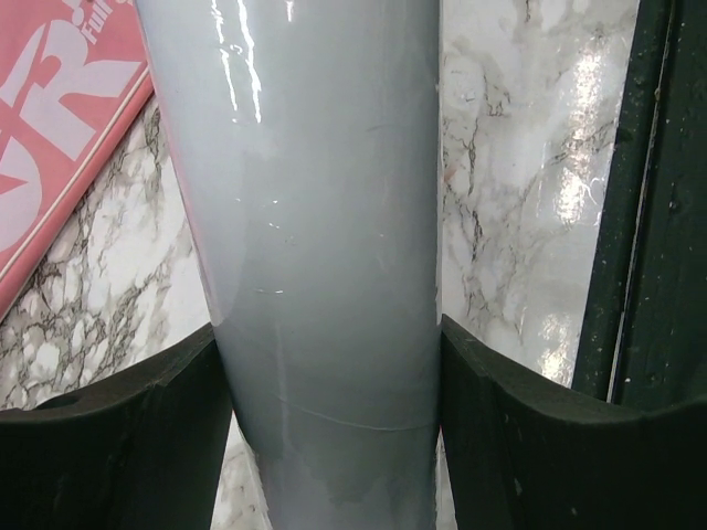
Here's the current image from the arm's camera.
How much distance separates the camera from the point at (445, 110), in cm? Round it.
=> about 27 centimetres
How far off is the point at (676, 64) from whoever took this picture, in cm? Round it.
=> about 25 centimetres
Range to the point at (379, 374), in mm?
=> about 96 millimetres
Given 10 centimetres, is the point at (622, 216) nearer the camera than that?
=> no
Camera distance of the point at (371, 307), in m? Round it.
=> about 0.09 metres
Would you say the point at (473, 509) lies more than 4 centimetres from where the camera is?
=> yes
